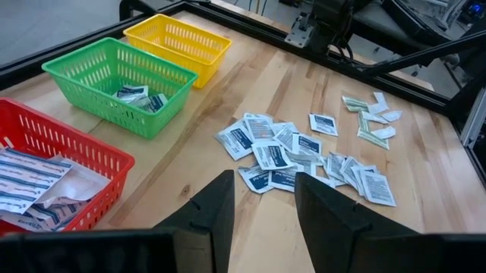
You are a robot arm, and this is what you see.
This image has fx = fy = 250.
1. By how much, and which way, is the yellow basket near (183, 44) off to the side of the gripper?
For the yellow basket near (183, 44): 13.2 cm left.
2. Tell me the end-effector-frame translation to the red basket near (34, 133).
The fingertips will meet the red basket near (34, 133) after a gripper-frame move of 22.6 cm left, 2.5 cm down and 13.8 cm forward.
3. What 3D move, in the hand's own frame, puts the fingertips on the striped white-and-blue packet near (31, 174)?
The fingertips will meet the striped white-and-blue packet near (31, 174) after a gripper-frame move of 20.4 cm left, 5.0 cm down and 9.9 cm forward.
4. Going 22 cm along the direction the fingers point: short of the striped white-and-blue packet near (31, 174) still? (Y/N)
N
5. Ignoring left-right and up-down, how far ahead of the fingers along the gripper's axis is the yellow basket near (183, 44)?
41.6 cm in the pointing direction.
